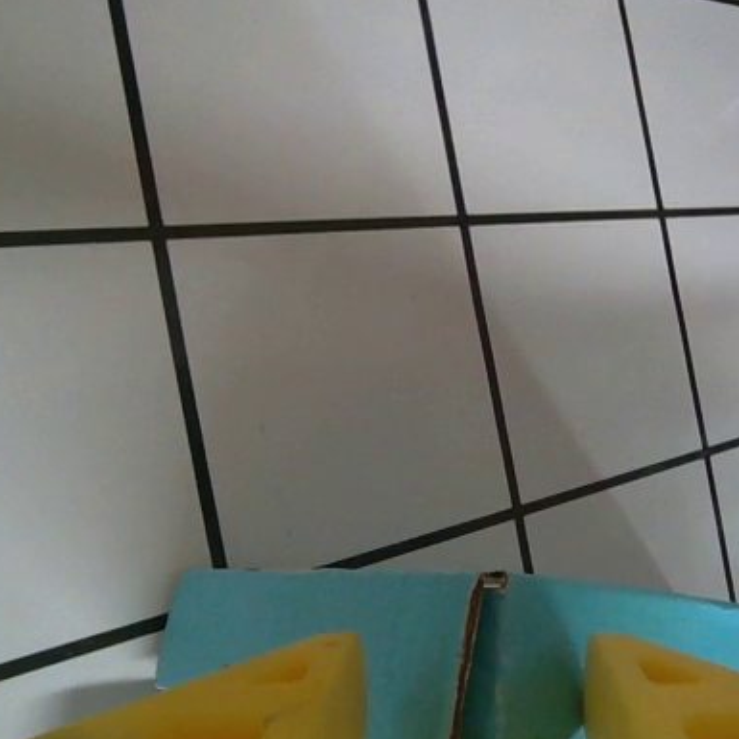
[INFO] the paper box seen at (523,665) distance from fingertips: 8 mm
